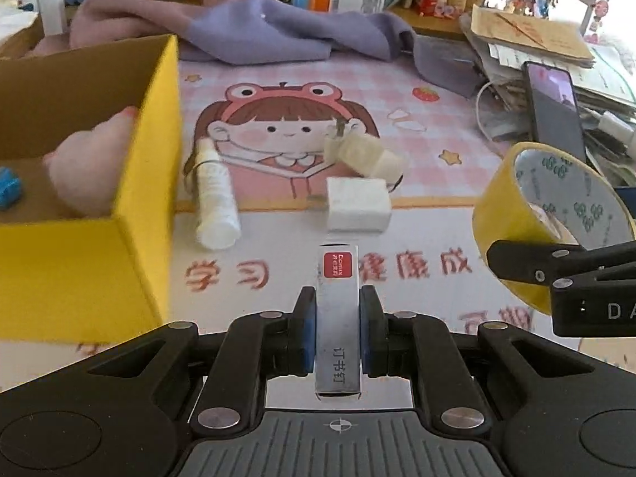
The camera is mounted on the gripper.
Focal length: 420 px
After turning the image 90 degrees clockwise, is the yellow tape roll above or below the white bottle seen at <218, 229>?
=> below
Using only one horizontal arrow key, which one, left or right, walks a crosshair from the yellow tape roll onto the white charger block seen at <357, 202>?
=> left
Viewed from the camera, which direction does the white charger block seen at <357, 202> move if it trades places with the white bottle seen at <218, 229>: left or right?
=> left
